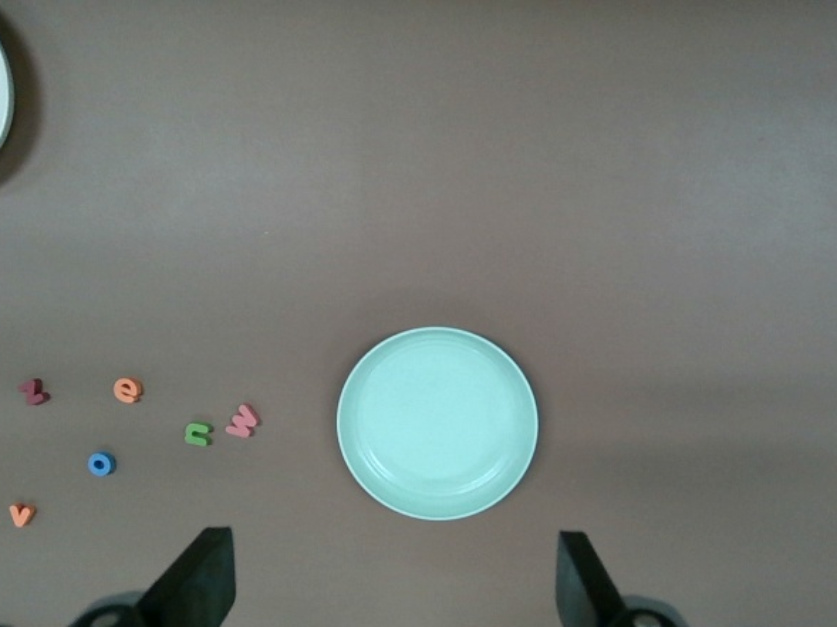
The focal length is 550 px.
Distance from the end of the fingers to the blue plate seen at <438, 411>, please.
0.399 meters away.
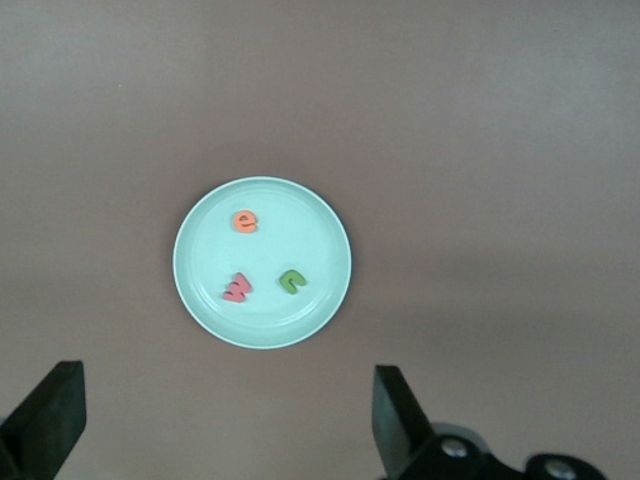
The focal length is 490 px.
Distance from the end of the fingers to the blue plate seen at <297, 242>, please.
0.401 meters away.
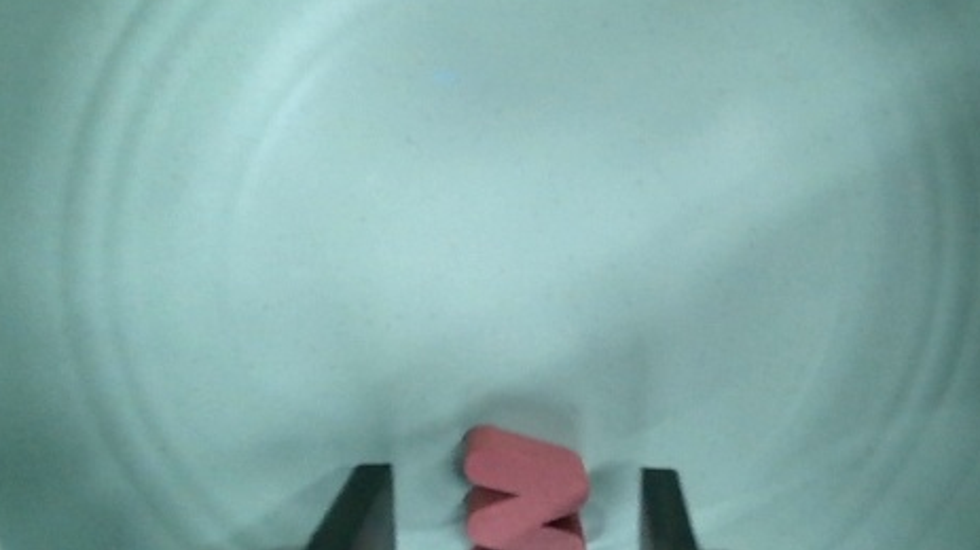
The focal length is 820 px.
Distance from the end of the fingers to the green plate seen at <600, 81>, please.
0.087 meters away.
